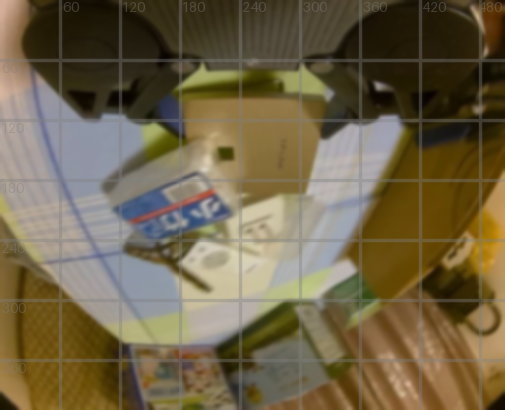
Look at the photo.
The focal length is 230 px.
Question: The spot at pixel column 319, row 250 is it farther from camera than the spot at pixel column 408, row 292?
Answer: No.

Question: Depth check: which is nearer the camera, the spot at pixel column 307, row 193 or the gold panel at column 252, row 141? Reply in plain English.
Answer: The spot at pixel column 307, row 193 and the gold panel at column 252, row 141 differ in depth, and the closer of them is the gold panel at column 252, row 141.

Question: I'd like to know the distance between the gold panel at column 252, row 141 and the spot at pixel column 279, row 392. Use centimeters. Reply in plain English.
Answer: Measured in 3D, the distance from the gold panel at column 252, row 141 to the spot at pixel column 279, row 392 is 50.7 centimeters.

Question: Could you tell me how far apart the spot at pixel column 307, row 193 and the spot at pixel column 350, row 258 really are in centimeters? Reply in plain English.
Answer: From the spot at pixel column 307, row 193 to the spot at pixel column 350, row 258 it is 23.4 centimeters.

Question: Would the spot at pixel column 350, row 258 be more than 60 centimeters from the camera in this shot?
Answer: No.

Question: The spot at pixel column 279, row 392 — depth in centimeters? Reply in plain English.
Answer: The distance between the lens and the spot at pixel column 279, row 392 is 35.9 centimeters.

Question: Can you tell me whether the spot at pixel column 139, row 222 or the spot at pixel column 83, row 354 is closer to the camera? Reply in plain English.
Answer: The nearer to the camera, of the spot at pixel column 139, row 222 and the spot at pixel column 83, row 354, is the spot at pixel column 139, row 222.

